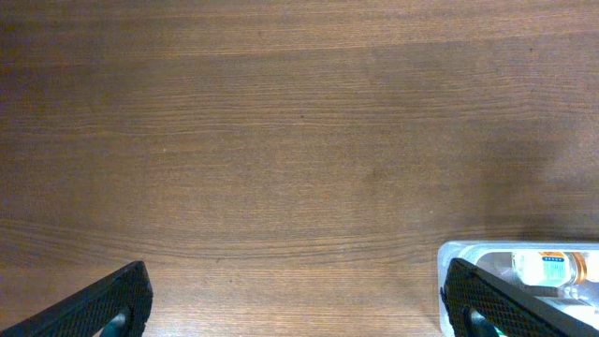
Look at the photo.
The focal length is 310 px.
The camera sees the surface at 365,78 at a depth of 390mm.
The surface at 199,247 sits 385mm from the camera.
Measured from the camera, the surface at 0,240 is 411mm away.
The surface at 576,87 has a depth from the camera of 366mm.
